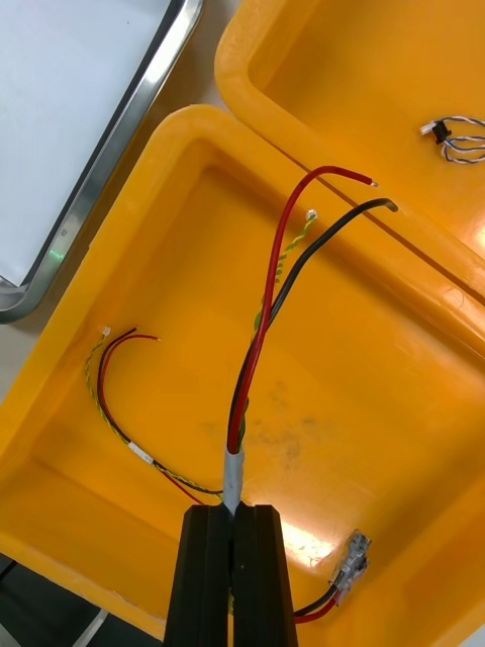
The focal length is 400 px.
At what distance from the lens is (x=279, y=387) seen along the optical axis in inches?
11.50

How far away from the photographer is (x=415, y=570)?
31.0 cm

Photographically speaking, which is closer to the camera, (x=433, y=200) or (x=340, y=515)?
(x=433, y=200)

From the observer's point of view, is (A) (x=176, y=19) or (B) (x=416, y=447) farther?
(B) (x=416, y=447)

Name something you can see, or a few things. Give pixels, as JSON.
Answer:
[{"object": "red-and-black cable", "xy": [265, 303]}]

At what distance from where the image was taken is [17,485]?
29.4 centimetres

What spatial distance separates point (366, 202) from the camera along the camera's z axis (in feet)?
0.628

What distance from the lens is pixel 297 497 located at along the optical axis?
1.040 feet

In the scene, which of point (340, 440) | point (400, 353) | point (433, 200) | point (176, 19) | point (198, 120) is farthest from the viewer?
point (340, 440)

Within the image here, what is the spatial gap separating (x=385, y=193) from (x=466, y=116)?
0.100 meters

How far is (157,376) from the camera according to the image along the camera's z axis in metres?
0.294

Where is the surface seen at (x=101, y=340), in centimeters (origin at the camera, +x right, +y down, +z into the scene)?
(-9.5, 1.2, 28.7)

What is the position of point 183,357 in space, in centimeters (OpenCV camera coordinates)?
(-3.6, 2.5, 28.9)

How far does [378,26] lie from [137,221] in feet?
0.595

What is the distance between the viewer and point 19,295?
0.265 metres

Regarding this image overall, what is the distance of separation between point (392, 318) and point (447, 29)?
17.3 centimetres

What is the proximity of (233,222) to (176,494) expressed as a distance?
0.219 meters

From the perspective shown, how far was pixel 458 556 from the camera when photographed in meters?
0.287
